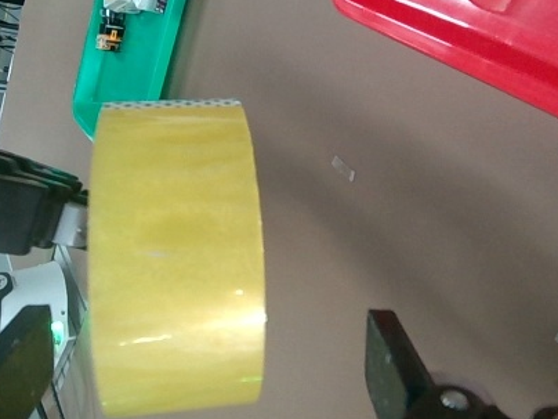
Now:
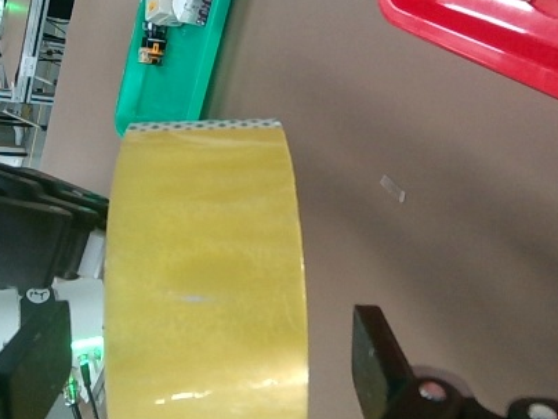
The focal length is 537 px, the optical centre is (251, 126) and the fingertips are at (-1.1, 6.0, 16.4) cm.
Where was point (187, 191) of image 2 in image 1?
[159, 160]
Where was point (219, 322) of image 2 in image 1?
[189, 270]
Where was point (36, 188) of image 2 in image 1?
[12, 164]
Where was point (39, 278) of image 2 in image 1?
[19, 245]
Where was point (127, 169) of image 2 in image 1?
[106, 140]
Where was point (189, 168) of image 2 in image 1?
[161, 139]
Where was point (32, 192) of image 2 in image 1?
[9, 168]
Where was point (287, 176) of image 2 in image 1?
[247, 148]
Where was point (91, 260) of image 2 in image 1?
[67, 229]
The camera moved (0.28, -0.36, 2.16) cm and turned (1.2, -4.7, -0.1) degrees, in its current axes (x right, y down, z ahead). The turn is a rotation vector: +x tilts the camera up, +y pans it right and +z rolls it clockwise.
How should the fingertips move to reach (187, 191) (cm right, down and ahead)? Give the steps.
Same point in image 1: (159, 160)
Lens distortion: small
Corrected for the turn = (159, 160) rotated by (-1.2, 4.7, 0.1) degrees = (204, 171)
Shift in y = 171 - 191 = -20 px
Pixels from centre = 171 - 126 = 45 px
Depth = (focal length * move down - pixels from centre * move ahead) / shift = (537 * (-0.36) - 45 * 2.16) / (-20) = (-193.32 - 97.2) / (-20) = -290.52 / (-20) = 14.5 cm
Right of the camera = (x - centre x) * depth / focal length = (187 - 251) * 14.5 / 537 = -1.7 cm
Down from the camera = (y - centre y) * depth / focal length = (191 - 126) * 14.5 / 537 = 1.8 cm
Offset = (right, down, depth) - fingertips = (-1.7, 1.8, 14.5) - (-1.1, 6.0, 16.4) = (-0.6, -4.2, -1.9) cm
Would the fingertips close on that exact spot? no
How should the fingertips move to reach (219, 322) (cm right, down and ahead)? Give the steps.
Same point in image 1: (189, 270)
Lens distortion: small
Corrected for the turn = (189, 270) rotated by (-1.2, 4.7, 0.1) degrees = (233, 281)
Shift in y = 281 - 322 = -41 px
Pixels from centre = 281 - 126 = 155 px
Depth = (focal length * move down - pixels from centre * move ahead) / shift = (537 * (-0.36) - 155 * 2.16) / (-41) = (-193.32 - 334.8) / (-41) = -528.12 / (-41) = 12.9 cm
Right of the camera = (x - centre x) * depth / focal length = (219 - 251) * 12.9 / 537 = -0.8 cm
Down from the camera = (y - centre y) * depth / focal length = (322 - 126) * 12.9 / 537 = 4.7 cm
Offset = (right, down, depth) - fingertips = (-0.8, 4.7, 12.9) - (-1.1, 6.0, 16.4) = (0.3, -1.3, -3.5) cm
Would the fingertips close on that exact spot? maybe
